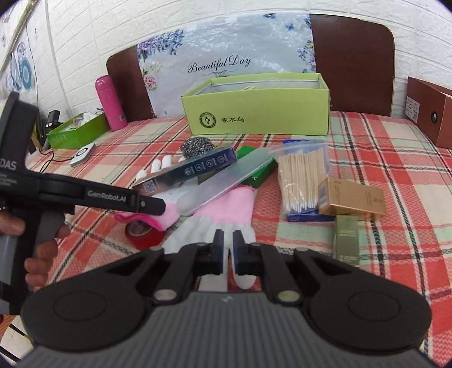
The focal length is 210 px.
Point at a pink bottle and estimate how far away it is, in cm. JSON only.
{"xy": [110, 102], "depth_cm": 58.2}
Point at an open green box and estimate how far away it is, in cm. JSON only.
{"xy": [254, 113], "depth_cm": 36.8}
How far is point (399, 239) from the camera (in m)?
0.165
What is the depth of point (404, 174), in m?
0.237
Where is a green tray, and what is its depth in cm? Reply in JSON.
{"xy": [76, 130], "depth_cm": 52.5}
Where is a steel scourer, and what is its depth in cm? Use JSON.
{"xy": [198, 147], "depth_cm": 31.4}
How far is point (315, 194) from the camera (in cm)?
20.6
